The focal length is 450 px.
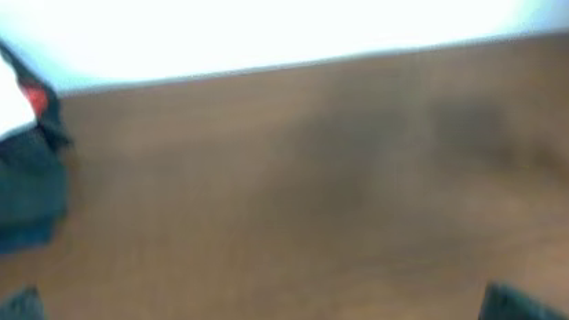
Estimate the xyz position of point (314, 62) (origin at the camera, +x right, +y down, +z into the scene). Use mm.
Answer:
(49, -158, 728)

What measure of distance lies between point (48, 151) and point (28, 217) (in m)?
0.07

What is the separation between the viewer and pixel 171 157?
1.782 feet

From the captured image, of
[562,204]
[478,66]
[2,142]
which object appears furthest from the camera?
[478,66]

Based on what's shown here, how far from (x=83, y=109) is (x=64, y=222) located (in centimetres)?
19.7

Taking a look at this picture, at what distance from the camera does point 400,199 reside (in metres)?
0.52

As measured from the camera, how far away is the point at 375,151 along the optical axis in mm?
581

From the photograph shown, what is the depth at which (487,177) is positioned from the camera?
562 mm

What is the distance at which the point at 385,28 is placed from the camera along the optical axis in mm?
745

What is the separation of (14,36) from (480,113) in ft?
2.11

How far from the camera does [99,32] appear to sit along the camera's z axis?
584 mm

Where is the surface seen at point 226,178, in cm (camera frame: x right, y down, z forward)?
(-6.8, 2.2, 52.5)

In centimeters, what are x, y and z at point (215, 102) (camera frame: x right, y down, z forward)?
(-9.8, -8.1, 63.0)

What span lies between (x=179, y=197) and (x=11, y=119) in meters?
0.18

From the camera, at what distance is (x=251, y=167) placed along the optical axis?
1.778 feet

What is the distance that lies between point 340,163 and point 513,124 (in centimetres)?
27.5

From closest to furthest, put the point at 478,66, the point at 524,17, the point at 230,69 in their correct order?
1. the point at 230,69
2. the point at 478,66
3. the point at 524,17

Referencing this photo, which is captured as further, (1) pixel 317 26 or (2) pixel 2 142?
(1) pixel 317 26

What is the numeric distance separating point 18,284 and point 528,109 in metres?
0.69

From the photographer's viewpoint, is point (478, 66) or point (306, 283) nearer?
point (306, 283)

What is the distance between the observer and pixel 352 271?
44.7cm

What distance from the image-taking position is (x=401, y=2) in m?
0.72

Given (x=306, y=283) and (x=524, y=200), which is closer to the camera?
(x=306, y=283)
